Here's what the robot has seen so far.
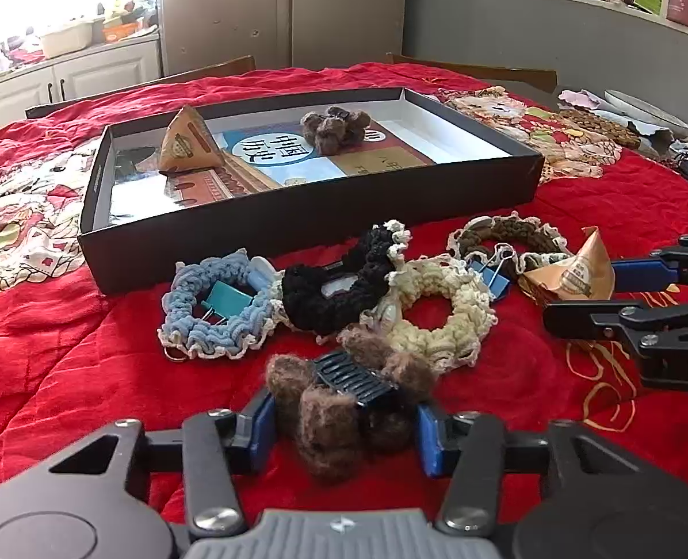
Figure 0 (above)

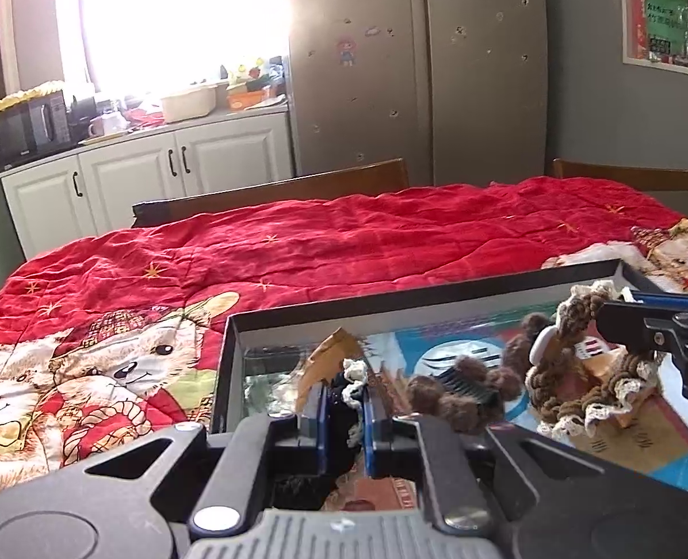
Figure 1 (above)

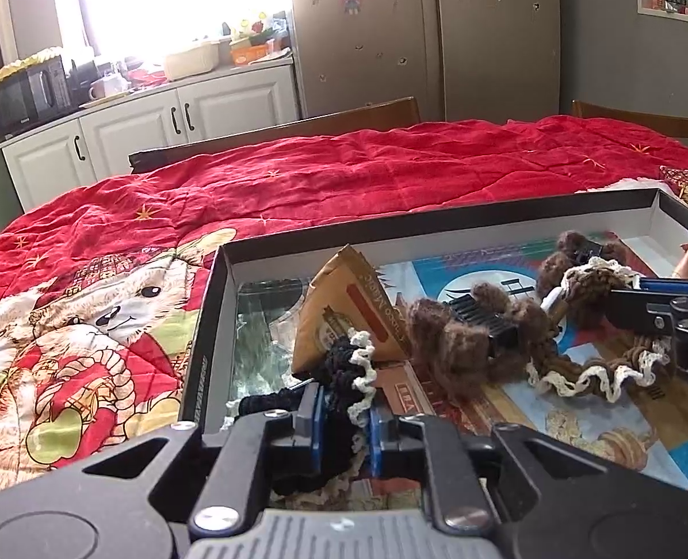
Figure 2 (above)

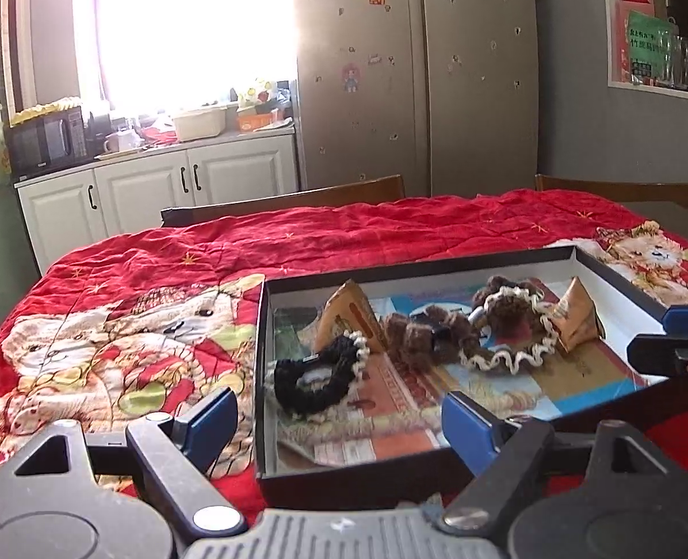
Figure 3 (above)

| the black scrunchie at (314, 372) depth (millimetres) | 279 |
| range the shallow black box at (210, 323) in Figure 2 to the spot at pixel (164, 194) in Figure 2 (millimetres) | 276 |
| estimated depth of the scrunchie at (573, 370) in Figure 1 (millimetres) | 236 |
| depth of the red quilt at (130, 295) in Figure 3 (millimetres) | 439 |
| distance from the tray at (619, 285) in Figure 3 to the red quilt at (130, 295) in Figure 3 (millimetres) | 504 |
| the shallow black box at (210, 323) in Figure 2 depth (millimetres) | 196 |
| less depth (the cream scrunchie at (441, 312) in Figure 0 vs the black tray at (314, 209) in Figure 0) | cream scrunchie |
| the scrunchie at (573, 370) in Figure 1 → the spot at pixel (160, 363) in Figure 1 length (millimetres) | 287 |
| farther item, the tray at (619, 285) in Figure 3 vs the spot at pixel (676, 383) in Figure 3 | tray at (619, 285) in Figure 3 |
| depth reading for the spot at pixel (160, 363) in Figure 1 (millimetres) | 295 |
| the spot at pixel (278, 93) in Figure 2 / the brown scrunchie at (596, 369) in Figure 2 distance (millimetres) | 1614 |
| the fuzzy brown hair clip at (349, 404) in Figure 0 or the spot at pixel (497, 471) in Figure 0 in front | spot at pixel (497, 471) in Figure 0 |
